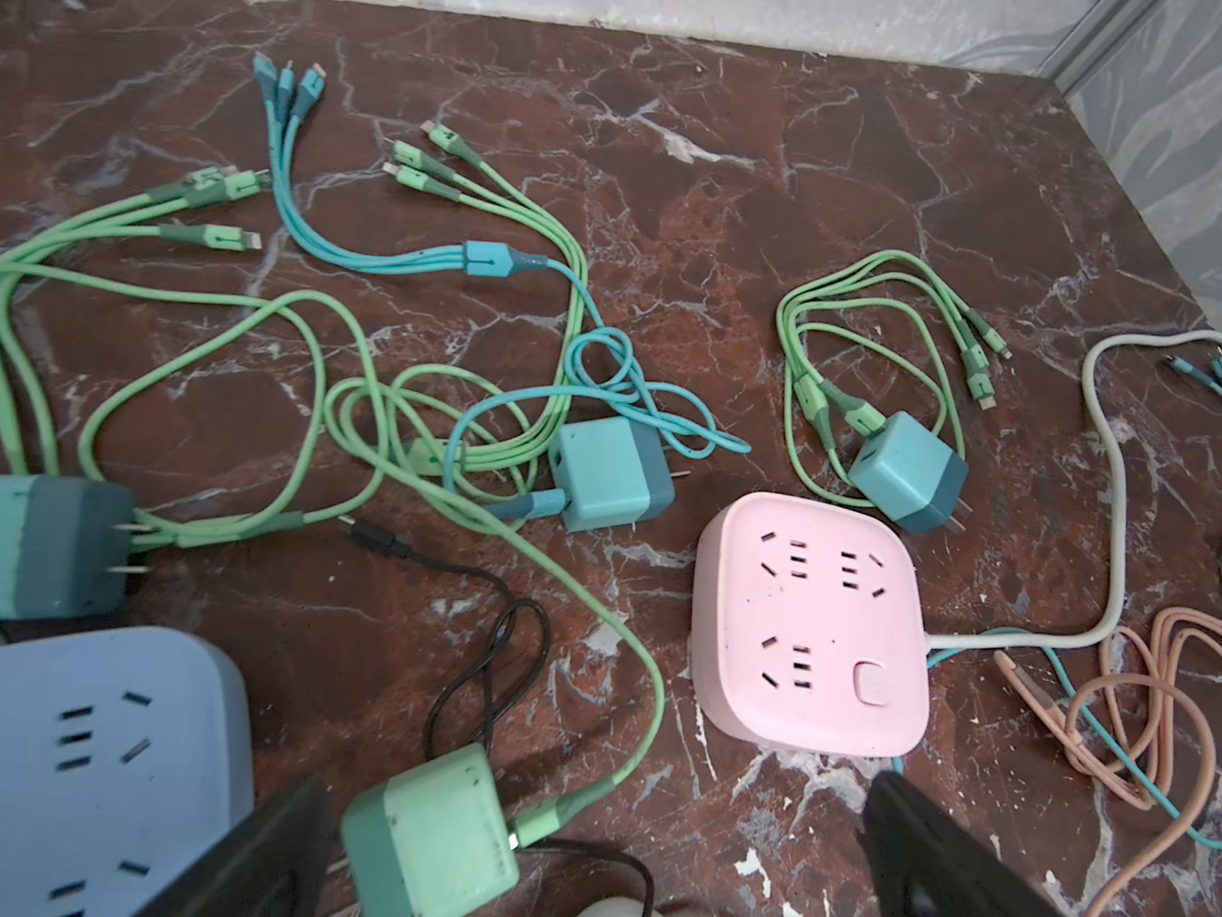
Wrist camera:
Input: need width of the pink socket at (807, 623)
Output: Roughly 0.104 m
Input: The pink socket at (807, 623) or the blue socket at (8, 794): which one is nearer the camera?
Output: The blue socket
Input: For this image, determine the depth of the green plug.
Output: Roughly 0.169 m
